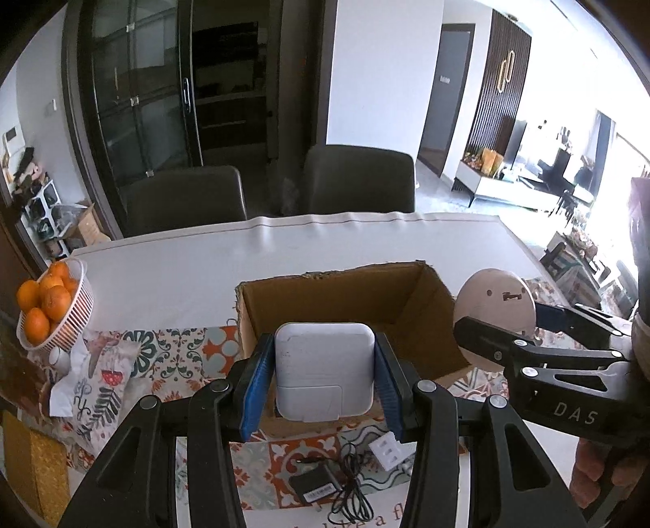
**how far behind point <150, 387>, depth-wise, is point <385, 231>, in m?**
0.297 m

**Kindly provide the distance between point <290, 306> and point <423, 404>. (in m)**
0.227 m

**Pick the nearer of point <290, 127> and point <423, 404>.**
point <423, 404>

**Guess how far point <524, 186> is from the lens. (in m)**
2.119 m

